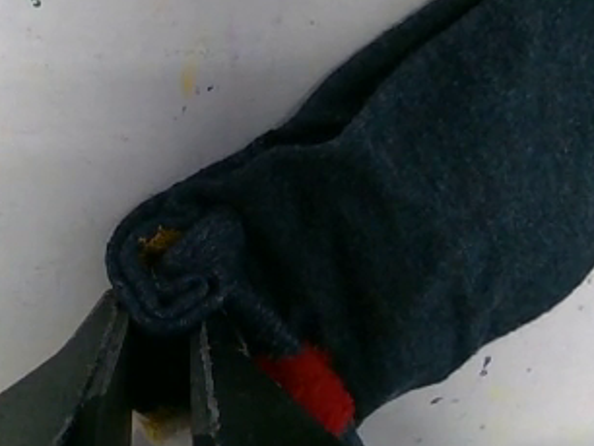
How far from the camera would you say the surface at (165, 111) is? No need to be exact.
Somewhere near 14 cm.

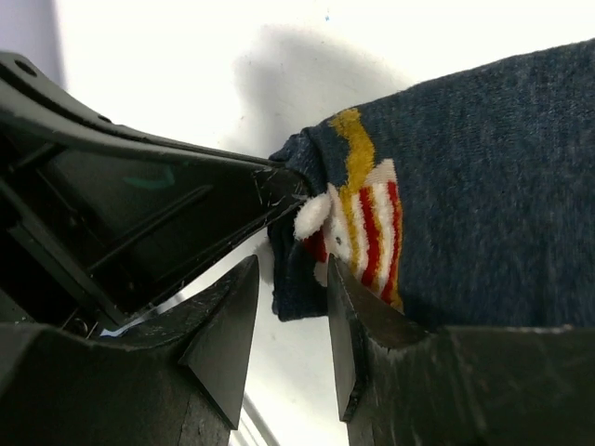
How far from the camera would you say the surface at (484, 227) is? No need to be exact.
Somewhere near 9 cm.

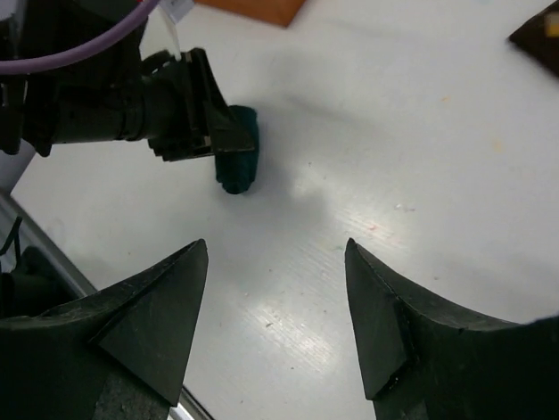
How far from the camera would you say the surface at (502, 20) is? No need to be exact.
Somewhere near 35 cm.

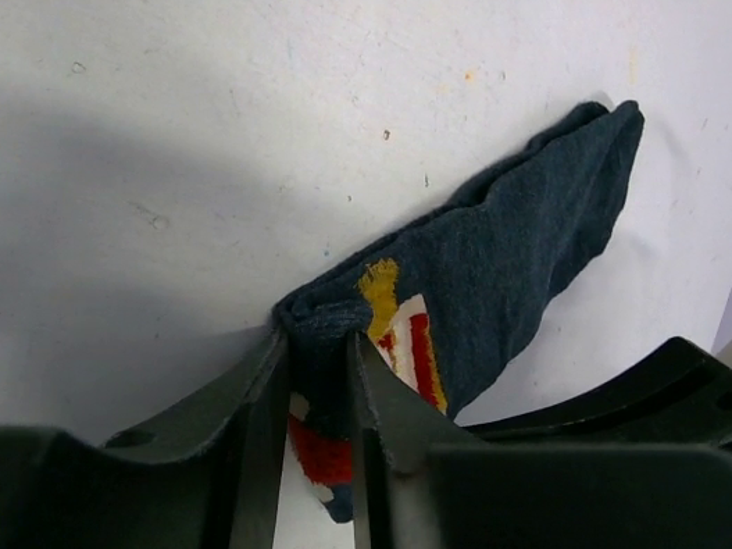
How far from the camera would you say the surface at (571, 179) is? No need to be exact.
Somewhere near 24 cm.

